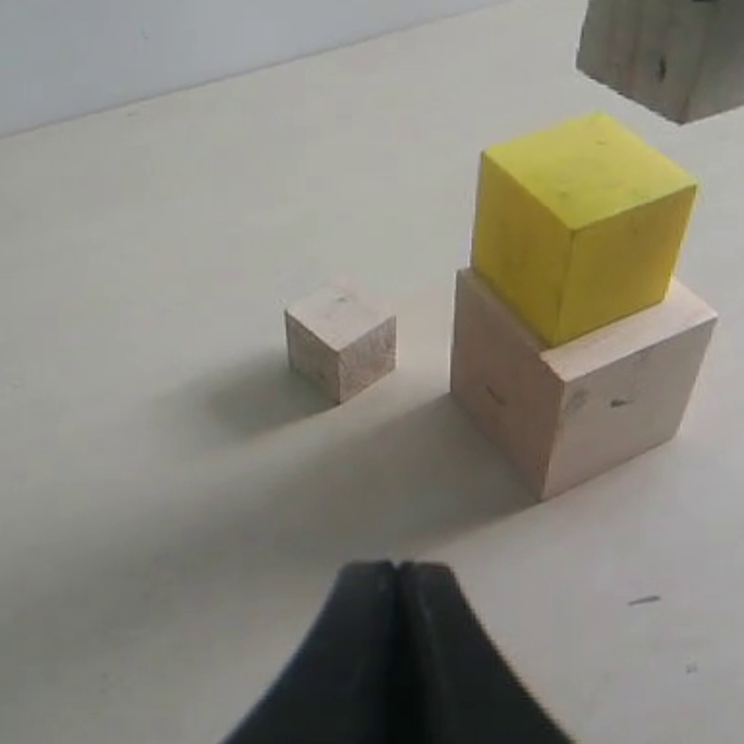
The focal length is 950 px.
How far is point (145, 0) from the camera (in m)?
0.624
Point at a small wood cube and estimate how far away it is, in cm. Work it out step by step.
Pixel: (341, 341)
Opposite edges: (295, 306), (384, 373)
Apparent size = √((384 − 295)² + (373 − 306)²) = 111 px
Physical size ≈ 5.6 cm
Distance from the camera = focal length × physical size ÷ apparent size = 950 × 5.6 ÷ 111 = 47.9 cm
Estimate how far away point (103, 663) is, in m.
0.378
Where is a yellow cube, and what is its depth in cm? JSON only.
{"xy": [580, 205], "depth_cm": 35.2}
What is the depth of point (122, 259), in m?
0.548
